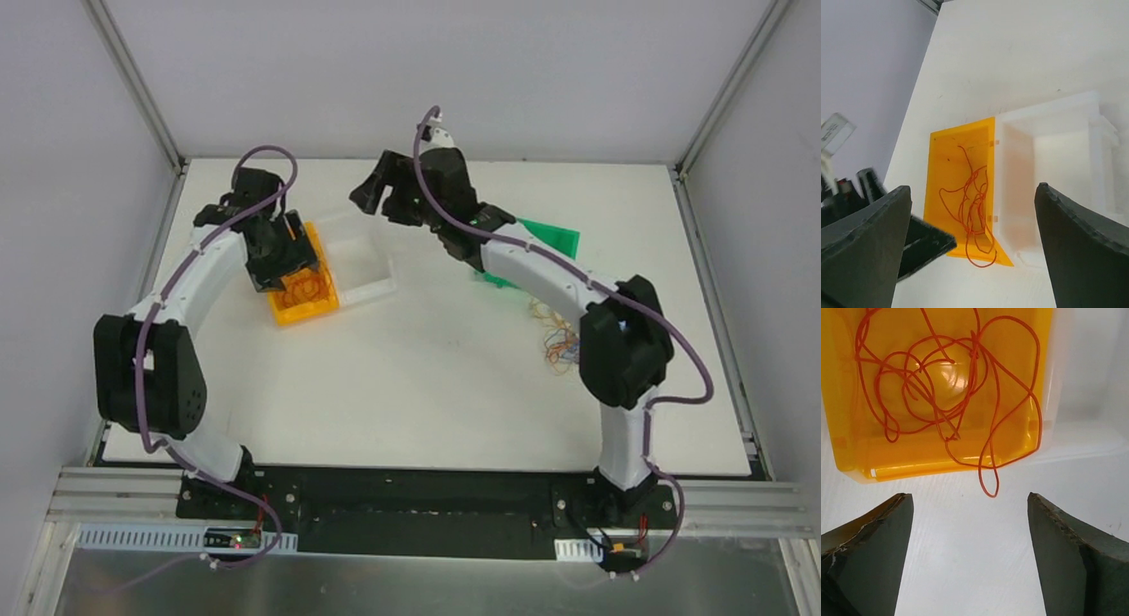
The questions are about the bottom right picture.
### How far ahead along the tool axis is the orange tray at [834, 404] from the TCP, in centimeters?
3.2 cm

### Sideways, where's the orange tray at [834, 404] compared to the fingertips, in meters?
left by 0.069 m

